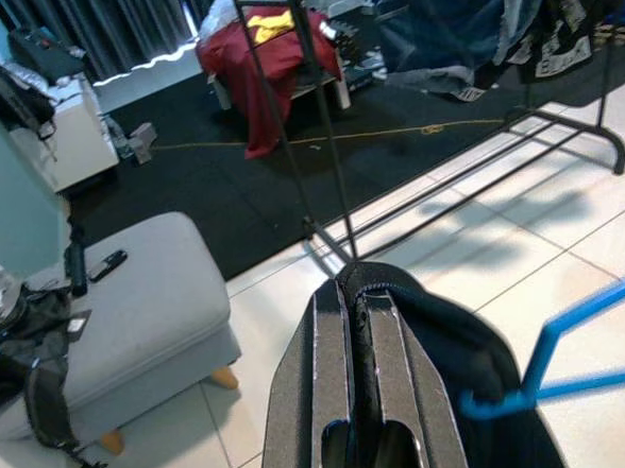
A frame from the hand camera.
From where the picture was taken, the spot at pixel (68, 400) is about 87.7 centimetres away.
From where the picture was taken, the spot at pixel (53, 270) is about 116.6 centimetres away.
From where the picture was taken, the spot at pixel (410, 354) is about 7.1 centimetres away.
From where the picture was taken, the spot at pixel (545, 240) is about 128.2 centimetres away.
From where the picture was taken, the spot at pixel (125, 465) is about 105.8 centimetres away.
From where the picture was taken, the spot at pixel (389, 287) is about 9.0 centimetres away.
